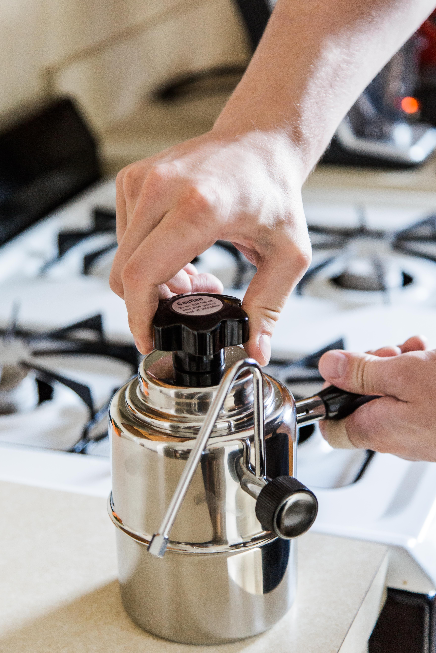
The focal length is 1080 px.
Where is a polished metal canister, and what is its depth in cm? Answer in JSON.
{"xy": [210, 482], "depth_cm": 60.3}
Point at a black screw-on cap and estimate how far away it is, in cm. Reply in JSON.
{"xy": [199, 333], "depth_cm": 58.9}
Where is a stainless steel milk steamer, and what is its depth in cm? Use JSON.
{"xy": [255, 480], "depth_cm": 59.6}
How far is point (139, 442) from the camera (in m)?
0.608
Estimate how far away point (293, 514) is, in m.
0.581
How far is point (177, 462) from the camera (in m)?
0.600
